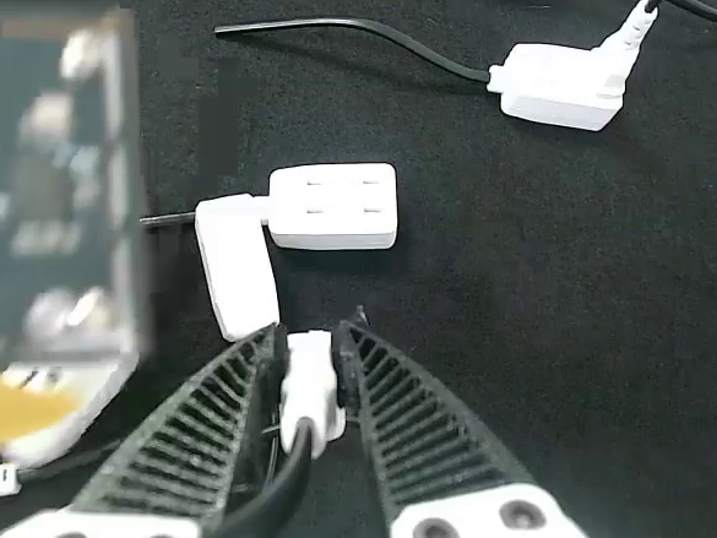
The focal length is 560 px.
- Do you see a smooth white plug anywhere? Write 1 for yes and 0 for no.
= 1
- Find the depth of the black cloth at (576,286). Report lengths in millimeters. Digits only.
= 231
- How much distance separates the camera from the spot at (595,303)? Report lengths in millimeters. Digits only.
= 229
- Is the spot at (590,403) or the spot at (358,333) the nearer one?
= spot at (358,333)
